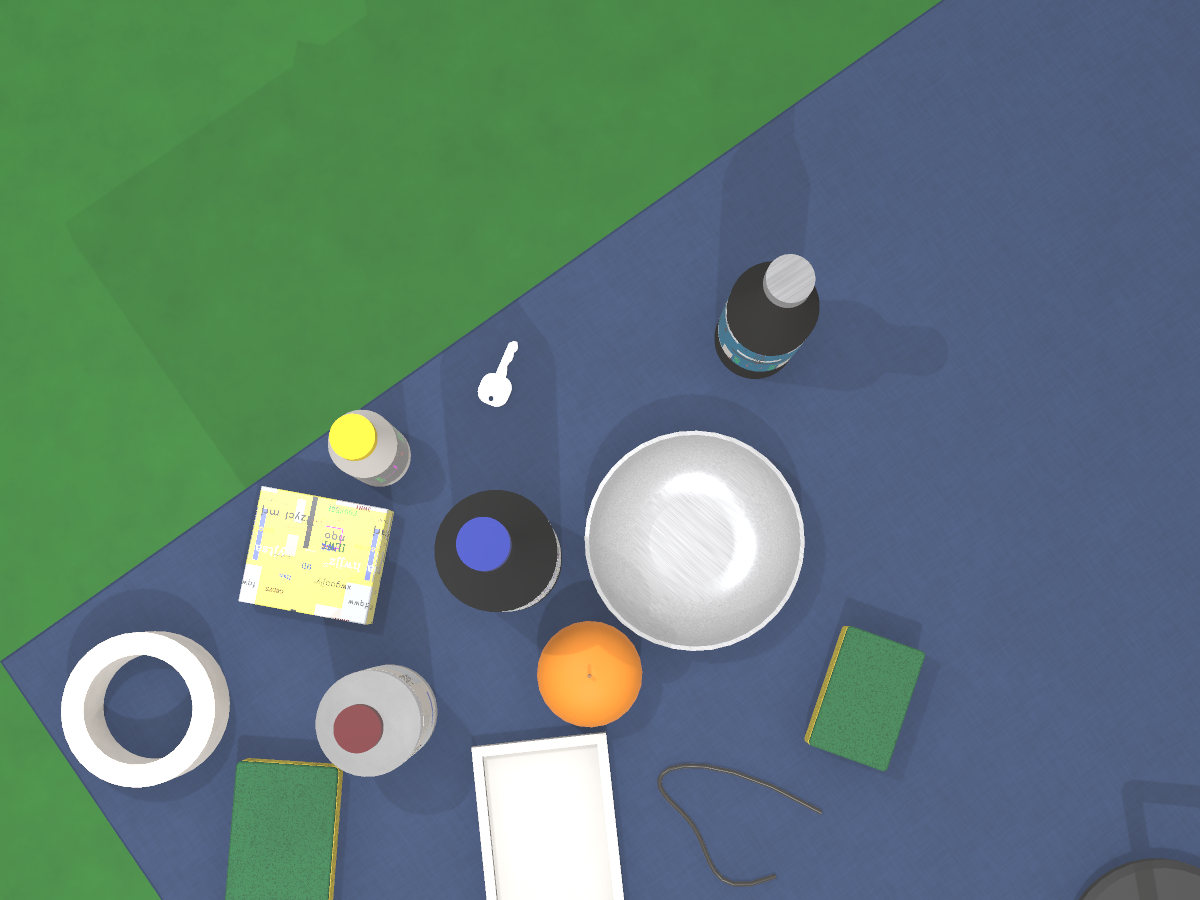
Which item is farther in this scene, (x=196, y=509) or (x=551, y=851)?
(x=196, y=509)

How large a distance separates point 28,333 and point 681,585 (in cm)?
120.4

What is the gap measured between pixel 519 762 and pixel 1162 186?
64.0 centimetres

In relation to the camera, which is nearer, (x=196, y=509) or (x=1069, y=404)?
(x=1069, y=404)

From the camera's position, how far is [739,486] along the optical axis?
4.029 feet

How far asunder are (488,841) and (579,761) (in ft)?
0.281

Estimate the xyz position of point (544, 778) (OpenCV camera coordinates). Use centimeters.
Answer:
(-4.0, 23.7, 121.6)

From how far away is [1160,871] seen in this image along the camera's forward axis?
119.6 cm

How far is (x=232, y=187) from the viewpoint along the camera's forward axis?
6.997ft

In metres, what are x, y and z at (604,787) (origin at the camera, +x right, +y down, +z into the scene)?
(0.003, 0.241, 1.205)

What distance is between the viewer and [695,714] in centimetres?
122.3

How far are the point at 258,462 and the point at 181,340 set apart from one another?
0.183 m

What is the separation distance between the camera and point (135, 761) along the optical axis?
3.906ft

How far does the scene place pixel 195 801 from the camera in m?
1.216

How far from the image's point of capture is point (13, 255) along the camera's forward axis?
2124 mm

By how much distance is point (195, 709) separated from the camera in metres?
1.175

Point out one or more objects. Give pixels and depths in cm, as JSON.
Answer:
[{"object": "sponge", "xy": [864, 697], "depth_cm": 119.2}]
